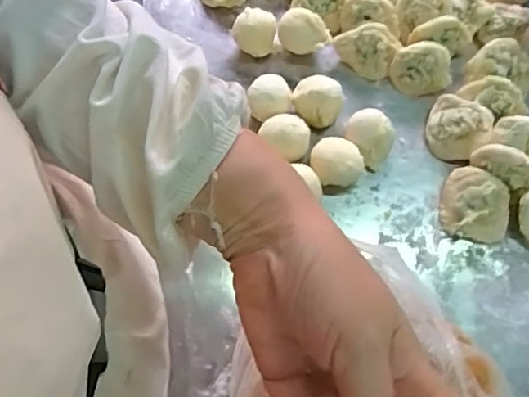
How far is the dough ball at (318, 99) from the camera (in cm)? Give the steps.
Edges: (318, 74), (319, 130)
True size ≈ 5.2 cm
Size in the image = √((319 - 318)² + (130 - 74)²) = 56 px
Focal length ≈ 520 px
Distance from the camera = focal length × true size / size in the image = 520 × 5.2 / 56 = 48.3 cm
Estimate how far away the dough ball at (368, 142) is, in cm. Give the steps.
Edges: (353, 113), (385, 160)
True size ≈ 5.2 cm
Size in the image = √((385 - 353)² + (160 - 113)²) = 57 px
Distance from the camera = focal length × true size / size in the image = 520 × 5.2 / 57 = 47.4 cm
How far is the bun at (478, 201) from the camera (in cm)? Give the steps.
Edges: (474, 167), (474, 243)
True size ≈ 6.5 cm
Size in the image = 243 - 167 = 76 px
Distance from the camera = focal length × true size / size in the image = 520 × 6.5 / 76 = 44.5 cm
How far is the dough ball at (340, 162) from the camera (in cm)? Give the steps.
Edges: (308, 162), (364, 162)
True size ≈ 4.9 cm
Size in the image = 364 - 308 = 56 px
Distance from the camera = focal length × true size / size in the image = 520 × 4.9 / 56 = 45.5 cm
